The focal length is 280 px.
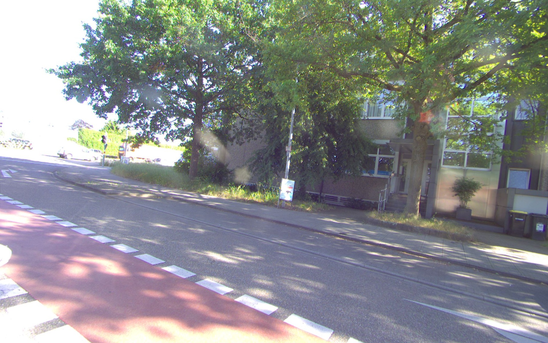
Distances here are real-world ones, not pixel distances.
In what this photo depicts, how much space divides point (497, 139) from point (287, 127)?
9498 mm

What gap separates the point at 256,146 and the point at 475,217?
1592 centimetres

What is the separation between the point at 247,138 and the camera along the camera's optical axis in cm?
2237

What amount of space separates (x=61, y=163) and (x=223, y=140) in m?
16.9

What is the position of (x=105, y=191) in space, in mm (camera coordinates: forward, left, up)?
(11225, 6781, -490)

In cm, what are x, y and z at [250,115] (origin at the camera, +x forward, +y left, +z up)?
(1978, 171, 433)

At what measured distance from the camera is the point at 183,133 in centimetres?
2106

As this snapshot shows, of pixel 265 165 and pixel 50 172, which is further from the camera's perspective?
pixel 50 172

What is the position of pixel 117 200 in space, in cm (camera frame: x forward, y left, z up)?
(1056, 593, -76)

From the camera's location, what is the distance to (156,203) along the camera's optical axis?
34.9ft

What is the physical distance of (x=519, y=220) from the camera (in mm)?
11780

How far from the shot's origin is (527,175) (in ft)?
50.4

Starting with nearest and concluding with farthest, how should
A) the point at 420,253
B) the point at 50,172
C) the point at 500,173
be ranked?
the point at 420,253
the point at 500,173
the point at 50,172

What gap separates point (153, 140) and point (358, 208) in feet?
47.5

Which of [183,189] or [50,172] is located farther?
[50,172]

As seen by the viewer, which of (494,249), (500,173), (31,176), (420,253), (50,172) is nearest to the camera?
(420,253)

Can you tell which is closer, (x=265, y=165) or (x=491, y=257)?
(x=491, y=257)

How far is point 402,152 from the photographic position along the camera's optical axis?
1810 cm

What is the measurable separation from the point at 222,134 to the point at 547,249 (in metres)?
19.1

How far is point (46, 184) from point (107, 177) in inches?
192

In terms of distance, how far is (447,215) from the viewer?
15531mm

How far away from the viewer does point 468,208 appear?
14310mm

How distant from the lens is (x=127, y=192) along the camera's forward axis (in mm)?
11642
